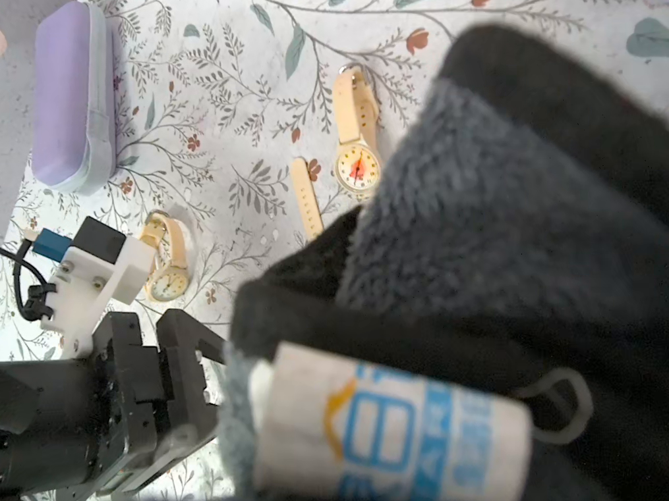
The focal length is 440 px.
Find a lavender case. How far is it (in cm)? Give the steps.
Position in the image: (71, 160)
Edges: (72, 192), (77, 1)
Apparent size = sqrt((77 - 72)^2 + (192 - 1)^2) = 191 px
Real size: about 17.8 cm
Depth = focal length * real size / apparent size = 440 * 17.8 / 191 = 41.0 cm
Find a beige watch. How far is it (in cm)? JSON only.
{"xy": [357, 166], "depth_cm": 28.2}
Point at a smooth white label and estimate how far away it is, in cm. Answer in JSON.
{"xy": [370, 432], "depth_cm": 5.9}
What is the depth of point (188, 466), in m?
0.354
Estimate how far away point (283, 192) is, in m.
0.333
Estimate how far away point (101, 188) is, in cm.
44.6
